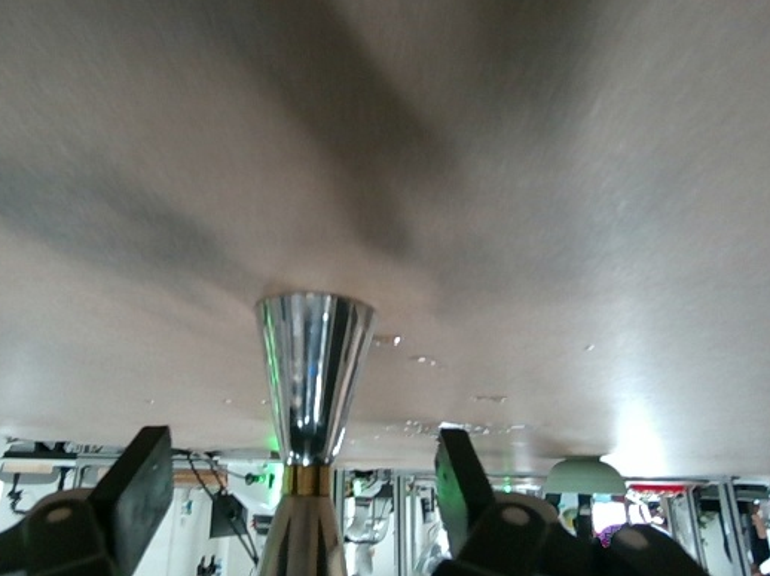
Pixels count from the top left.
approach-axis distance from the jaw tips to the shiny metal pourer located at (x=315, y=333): 1.4 centimetres
